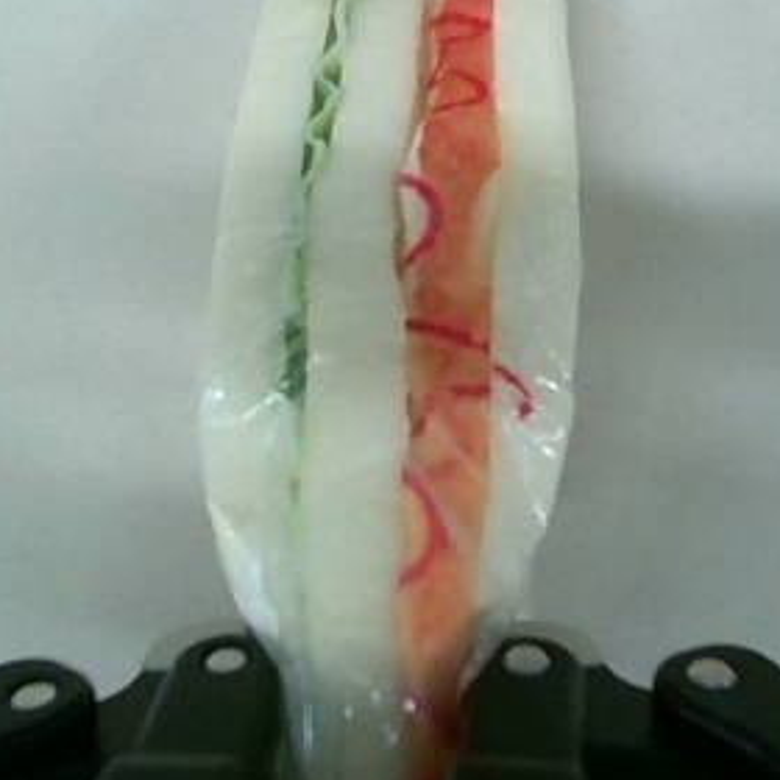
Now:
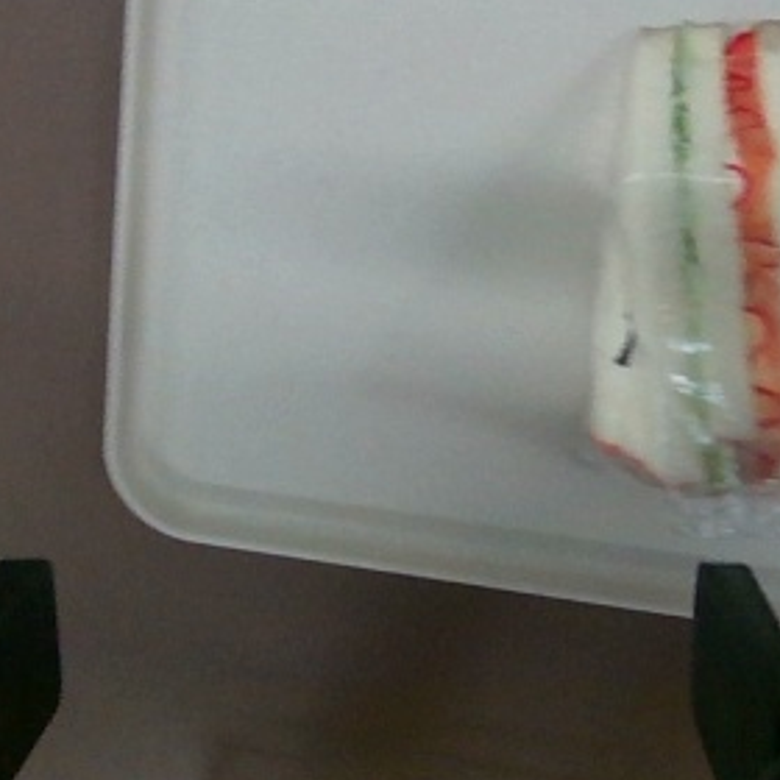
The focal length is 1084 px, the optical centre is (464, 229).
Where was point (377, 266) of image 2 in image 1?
out of view
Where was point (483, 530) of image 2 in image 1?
out of view
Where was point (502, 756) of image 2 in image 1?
out of view
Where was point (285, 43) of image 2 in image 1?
out of view
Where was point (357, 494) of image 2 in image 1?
out of view
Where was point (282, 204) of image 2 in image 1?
out of view
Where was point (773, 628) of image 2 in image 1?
on the gripper
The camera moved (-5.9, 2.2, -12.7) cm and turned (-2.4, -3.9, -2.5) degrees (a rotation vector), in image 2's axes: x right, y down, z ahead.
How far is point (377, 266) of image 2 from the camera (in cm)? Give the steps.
Same point in image 1: out of view, so can't triangulate
Estimated depth ≈ 36.7 cm
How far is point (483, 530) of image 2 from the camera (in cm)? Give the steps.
Same point in image 1: out of view, so can't triangulate
Estimated depth ≈ 38.9 cm
